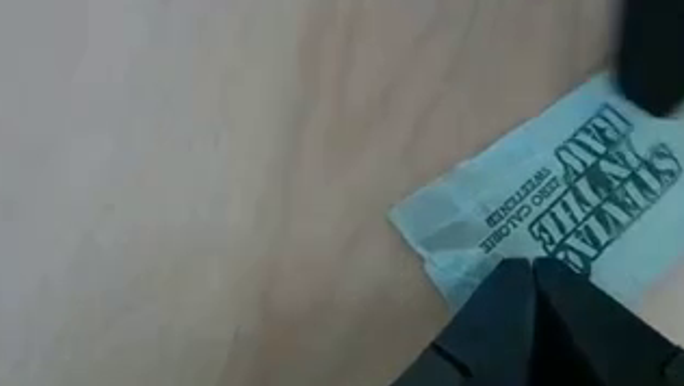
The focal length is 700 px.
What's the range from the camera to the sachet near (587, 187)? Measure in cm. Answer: The sachet near (587, 187) sits about 11.4 cm away.
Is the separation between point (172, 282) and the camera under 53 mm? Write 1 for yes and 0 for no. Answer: 0
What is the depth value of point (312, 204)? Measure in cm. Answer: About 10.3 cm from the camera.
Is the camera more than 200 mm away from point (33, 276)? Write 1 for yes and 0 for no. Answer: 0
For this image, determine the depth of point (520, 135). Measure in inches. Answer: Close to 4.5 in.
